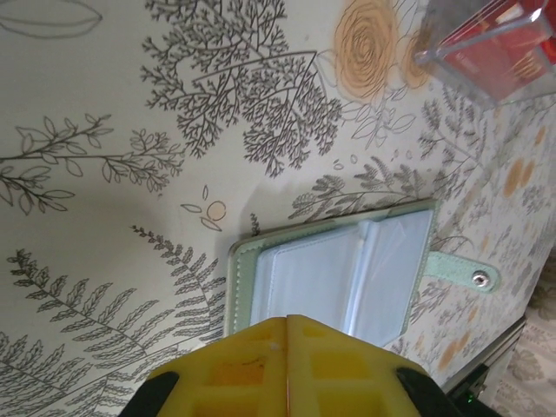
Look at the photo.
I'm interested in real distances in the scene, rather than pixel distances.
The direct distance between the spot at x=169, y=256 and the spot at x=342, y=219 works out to 87 millimetres.
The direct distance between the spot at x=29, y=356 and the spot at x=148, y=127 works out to 72 millimetres.
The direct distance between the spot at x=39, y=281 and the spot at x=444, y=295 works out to 305 millimetres.
